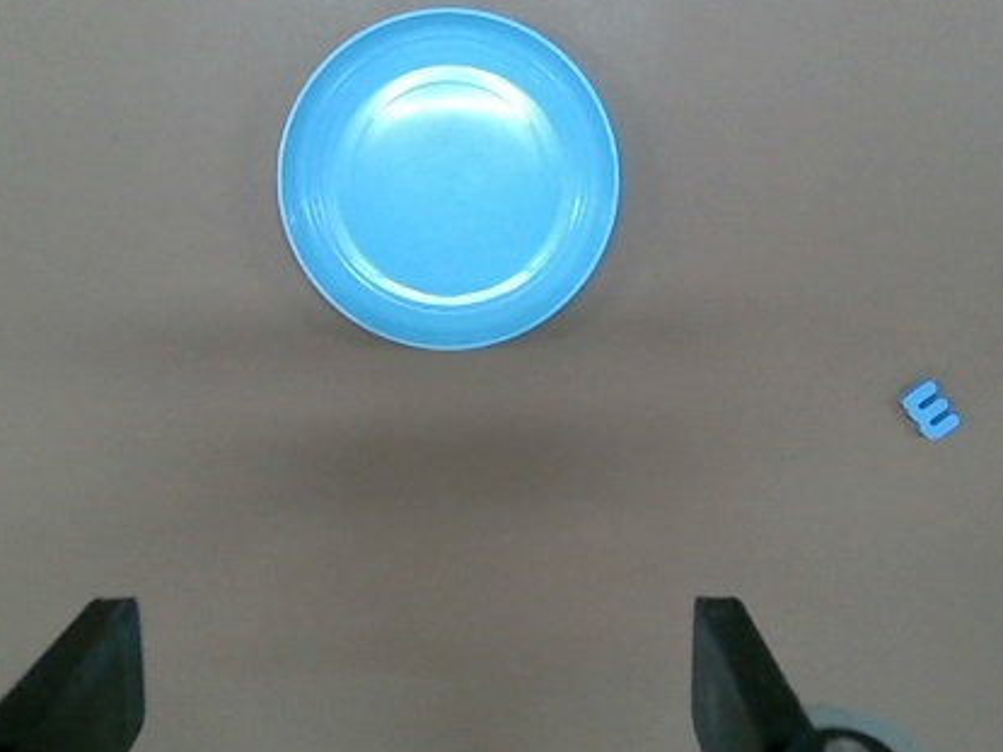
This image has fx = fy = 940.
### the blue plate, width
About 7.7 in.

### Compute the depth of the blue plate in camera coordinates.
About 22.0 in.

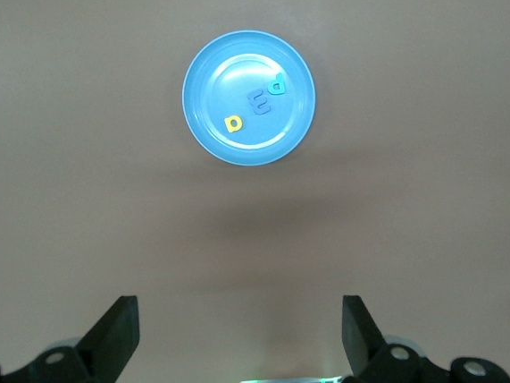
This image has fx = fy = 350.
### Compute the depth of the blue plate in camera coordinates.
About 20.7 in.

